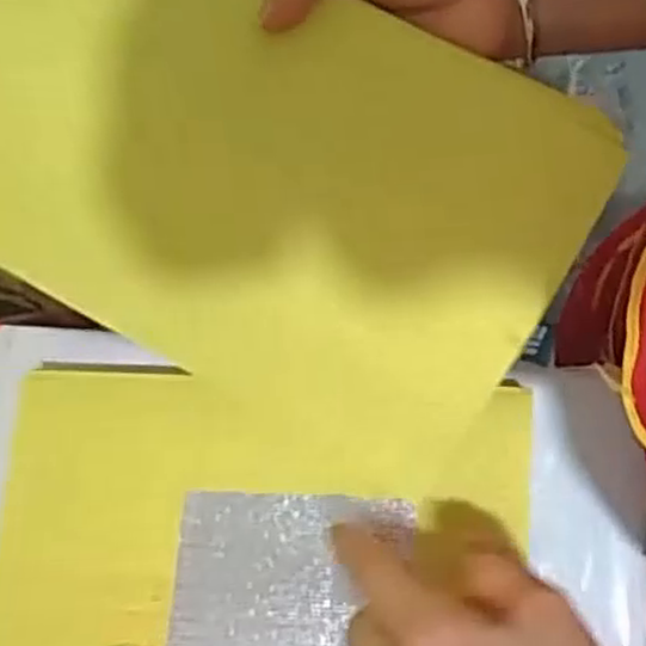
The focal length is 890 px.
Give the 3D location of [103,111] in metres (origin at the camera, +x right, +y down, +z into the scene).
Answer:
(-0.078, -0.078, 0.335)

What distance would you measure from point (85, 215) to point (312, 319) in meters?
0.091

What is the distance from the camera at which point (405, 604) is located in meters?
0.314

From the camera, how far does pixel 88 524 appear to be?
0.427 meters

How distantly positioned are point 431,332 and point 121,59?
15.0cm

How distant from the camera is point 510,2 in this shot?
323 millimetres

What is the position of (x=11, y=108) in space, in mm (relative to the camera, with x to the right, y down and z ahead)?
(-110, -78, 336)

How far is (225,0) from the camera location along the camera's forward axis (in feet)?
1.082

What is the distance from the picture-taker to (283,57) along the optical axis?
0.335m

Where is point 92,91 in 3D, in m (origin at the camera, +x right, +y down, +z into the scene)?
(-0.082, -0.085, 0.334)

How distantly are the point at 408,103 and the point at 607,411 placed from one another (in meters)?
0.175

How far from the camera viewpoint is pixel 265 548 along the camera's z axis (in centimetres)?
41.5

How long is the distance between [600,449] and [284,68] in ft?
0.731

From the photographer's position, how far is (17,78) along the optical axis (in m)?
0.333

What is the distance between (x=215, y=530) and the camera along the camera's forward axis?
419 mm

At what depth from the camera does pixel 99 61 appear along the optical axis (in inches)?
13.02
